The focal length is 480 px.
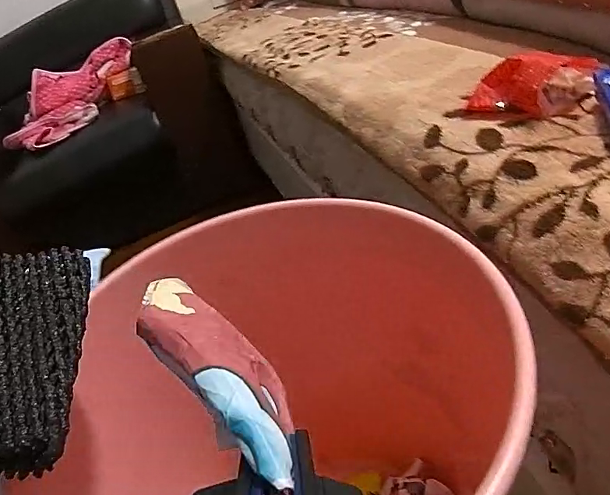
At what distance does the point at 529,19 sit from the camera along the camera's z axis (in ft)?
1.550

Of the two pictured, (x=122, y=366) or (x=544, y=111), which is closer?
(x=122, y=366)

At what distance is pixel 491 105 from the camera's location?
33.2 cm

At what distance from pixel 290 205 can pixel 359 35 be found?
50.7 cm

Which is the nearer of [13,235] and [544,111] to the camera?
[544,111]

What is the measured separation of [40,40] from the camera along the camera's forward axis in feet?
4.747

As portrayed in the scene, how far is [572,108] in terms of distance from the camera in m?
0.304

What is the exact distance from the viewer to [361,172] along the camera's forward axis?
512 mm

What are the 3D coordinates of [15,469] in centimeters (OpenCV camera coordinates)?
(-9.3, 6.7, 12.0)

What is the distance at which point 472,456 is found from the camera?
0.237 m

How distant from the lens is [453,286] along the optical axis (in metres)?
0.207

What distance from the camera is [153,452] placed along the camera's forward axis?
0.251m

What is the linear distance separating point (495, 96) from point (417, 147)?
7.4cm

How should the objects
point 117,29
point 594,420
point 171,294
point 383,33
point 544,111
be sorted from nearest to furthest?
1. point 171,294
2. point 594,420
3. point 544,111
4. point 383,33
5. point 117,29

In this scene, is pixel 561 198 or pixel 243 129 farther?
pixel 243 129

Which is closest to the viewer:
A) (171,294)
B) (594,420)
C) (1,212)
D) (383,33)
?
(171,294)

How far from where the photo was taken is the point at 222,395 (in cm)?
10.5

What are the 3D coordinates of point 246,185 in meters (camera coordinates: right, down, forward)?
(-0.169, -0.184, 1.396)

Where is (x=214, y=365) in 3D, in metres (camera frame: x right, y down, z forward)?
(-0.023, 0.029, 0.115)

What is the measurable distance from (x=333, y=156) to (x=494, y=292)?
44.4 centimetres

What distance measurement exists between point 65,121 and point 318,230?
131.6 cm

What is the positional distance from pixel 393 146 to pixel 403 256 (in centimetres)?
17.9

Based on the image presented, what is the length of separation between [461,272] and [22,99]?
1.722 metres
